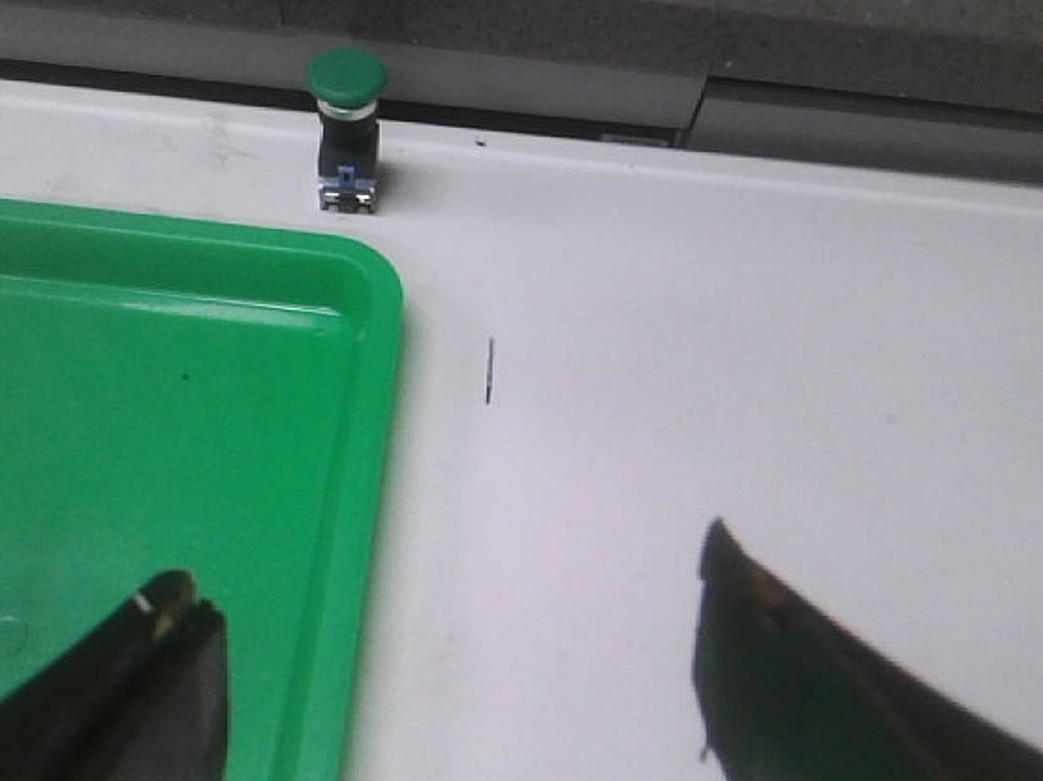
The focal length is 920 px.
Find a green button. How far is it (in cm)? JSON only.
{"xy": [348, 76], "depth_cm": 43.5}
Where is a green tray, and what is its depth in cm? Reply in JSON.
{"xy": [93, 400], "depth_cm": 40.8}
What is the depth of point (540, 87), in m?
0.52
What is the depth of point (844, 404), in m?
0.44
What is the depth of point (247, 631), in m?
0.35
